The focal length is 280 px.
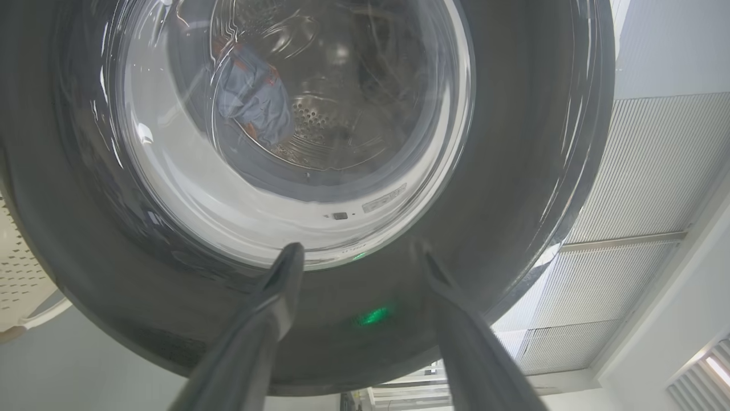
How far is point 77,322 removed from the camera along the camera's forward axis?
0.434 meters
